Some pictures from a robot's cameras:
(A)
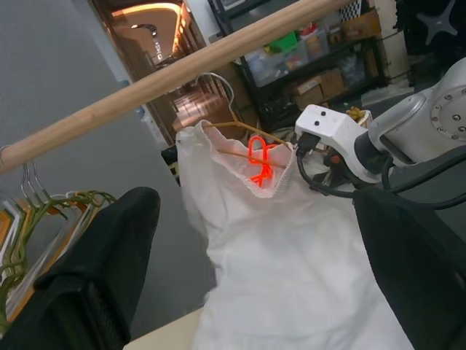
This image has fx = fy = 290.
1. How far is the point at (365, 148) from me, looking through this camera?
30.1 cm
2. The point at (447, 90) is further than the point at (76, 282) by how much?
15.7 cm
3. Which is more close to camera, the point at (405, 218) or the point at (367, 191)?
The point at (405, 218)
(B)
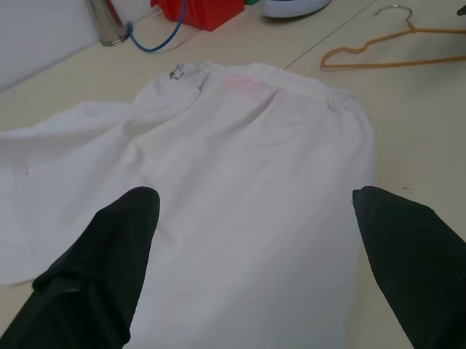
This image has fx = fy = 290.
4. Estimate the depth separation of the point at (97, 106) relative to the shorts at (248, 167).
11.3 cm
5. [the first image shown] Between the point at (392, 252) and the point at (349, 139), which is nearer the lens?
The point at (392, 252)
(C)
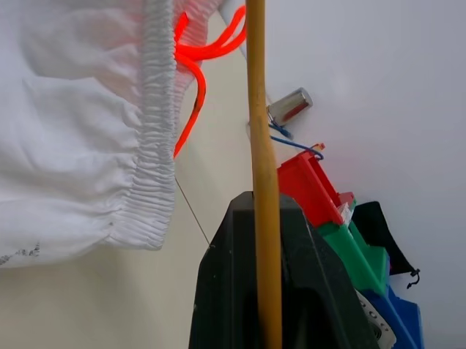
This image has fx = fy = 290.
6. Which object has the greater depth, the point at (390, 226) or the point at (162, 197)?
The point at (390, 226)
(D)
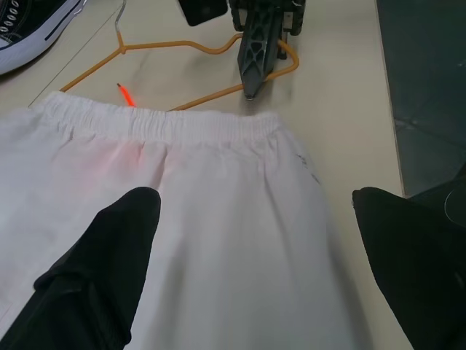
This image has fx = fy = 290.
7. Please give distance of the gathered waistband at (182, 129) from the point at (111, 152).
5.8 cm
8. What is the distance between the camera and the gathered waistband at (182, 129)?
21.0 cm
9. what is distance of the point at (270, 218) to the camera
16.0 cm
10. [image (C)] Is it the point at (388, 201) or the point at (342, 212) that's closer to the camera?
The point at (342, 212)
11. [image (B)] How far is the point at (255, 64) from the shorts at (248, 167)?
15.5 cm
